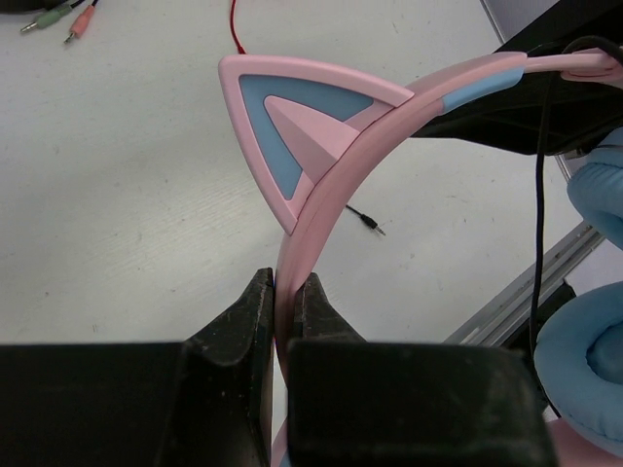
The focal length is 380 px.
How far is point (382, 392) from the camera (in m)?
0.032
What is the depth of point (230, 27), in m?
0.397
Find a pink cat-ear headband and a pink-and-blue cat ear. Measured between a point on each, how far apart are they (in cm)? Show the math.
Pink cat-ear headband: at (316, 124), depth: about 10.7 cm
Pink-and-blue cat ear: at (299, 111), depth: about 10.7 cm
Offset in the image plane: about 0.6 cm
Depth offset = 10.7 - 10.7 = 0.0 cm
Total distance = sqrt(offset in the image plane^2 + depth offset^2) = sqrt(0.6^2 + 0.0^2) = 0.6 cm
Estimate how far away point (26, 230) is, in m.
0.298
